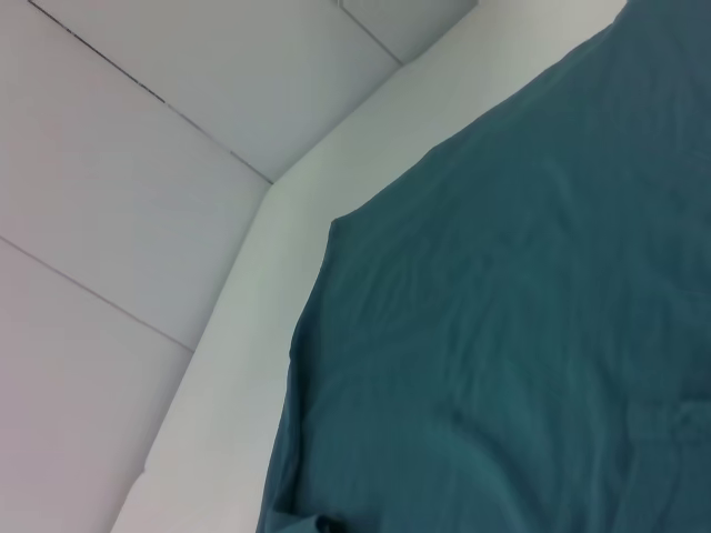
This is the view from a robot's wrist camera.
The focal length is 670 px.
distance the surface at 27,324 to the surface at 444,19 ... 71.9 cm
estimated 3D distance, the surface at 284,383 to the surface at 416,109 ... 39.7 cm
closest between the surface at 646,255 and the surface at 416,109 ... the surface at 646,255
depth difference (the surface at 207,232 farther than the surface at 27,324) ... 24.5 cm
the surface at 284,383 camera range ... 71.2 cm
